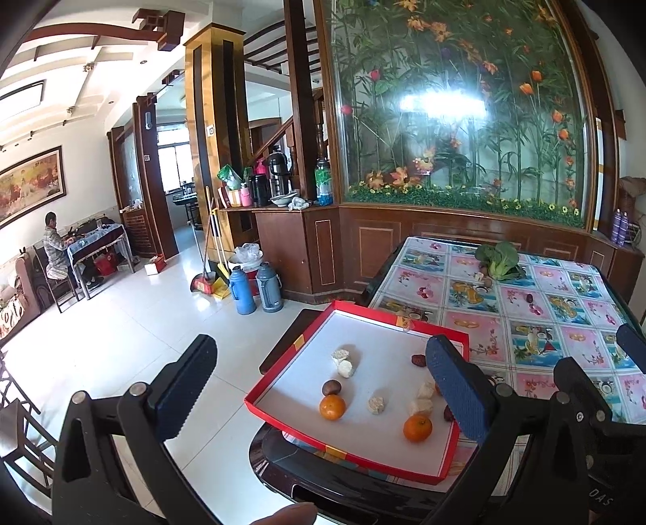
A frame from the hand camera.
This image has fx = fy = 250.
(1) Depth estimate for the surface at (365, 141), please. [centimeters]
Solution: 143.2
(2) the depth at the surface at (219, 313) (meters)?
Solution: 1.832
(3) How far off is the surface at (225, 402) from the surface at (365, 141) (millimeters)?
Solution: 1733
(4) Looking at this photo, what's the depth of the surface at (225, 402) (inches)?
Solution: 42.8
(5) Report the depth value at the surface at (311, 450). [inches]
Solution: 9.4
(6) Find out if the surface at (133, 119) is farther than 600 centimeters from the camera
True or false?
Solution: false
